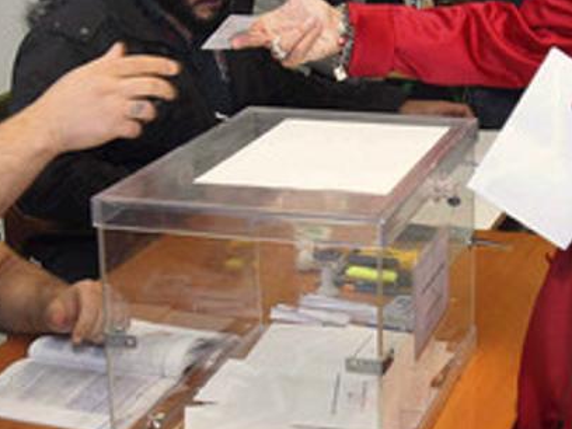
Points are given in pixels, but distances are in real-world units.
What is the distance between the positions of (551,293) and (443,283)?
154mm

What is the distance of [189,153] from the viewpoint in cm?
155

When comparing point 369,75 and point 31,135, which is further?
point 369,75

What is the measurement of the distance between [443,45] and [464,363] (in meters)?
0.44

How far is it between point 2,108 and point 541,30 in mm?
1352

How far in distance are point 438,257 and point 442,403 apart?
19 cm

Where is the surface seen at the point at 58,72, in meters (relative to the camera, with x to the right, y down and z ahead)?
(-0.40, -0.25, 2.26)

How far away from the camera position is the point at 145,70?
1545 millimetres

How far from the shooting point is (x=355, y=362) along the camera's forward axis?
1436 mm

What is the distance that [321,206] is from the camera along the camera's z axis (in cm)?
131

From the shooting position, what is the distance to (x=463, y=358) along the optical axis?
172 centimetres

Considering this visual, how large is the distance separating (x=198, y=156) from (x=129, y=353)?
27 cm

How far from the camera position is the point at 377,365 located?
1.40 meters

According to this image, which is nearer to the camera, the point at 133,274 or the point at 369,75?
the point at 133,274

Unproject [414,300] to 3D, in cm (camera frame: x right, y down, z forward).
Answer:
(15, 10, 148)

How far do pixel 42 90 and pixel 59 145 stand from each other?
0.77 m

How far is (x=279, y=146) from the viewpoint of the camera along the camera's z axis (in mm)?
1566

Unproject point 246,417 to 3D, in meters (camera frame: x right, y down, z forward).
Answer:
(-0.04, 0.23, 1.45)

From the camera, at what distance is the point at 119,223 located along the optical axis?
1.40m

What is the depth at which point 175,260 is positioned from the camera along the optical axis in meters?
1.51
